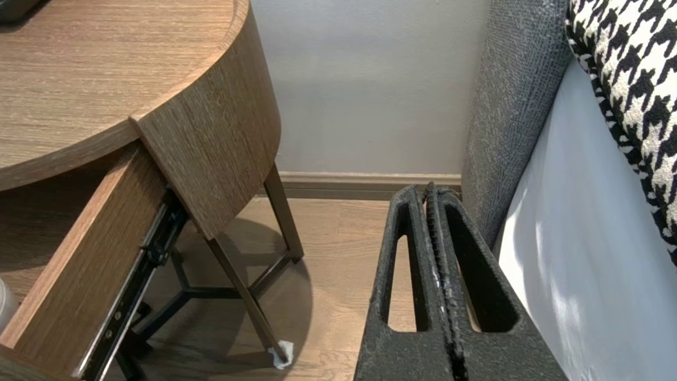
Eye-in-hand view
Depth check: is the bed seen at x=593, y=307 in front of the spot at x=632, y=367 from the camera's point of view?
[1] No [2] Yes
[1] No
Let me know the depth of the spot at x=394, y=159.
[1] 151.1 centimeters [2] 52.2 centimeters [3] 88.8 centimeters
[3] 88.8 centimeters
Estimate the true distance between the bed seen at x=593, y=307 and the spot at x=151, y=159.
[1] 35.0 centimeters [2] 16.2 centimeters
[1] 35.0 centimeters
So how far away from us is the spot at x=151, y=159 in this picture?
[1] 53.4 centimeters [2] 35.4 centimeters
[2] 35.4 centimeters
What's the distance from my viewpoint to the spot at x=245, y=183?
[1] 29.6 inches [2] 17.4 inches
[2] 17.4 inches
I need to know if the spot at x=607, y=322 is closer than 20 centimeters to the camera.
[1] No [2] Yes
[1] No
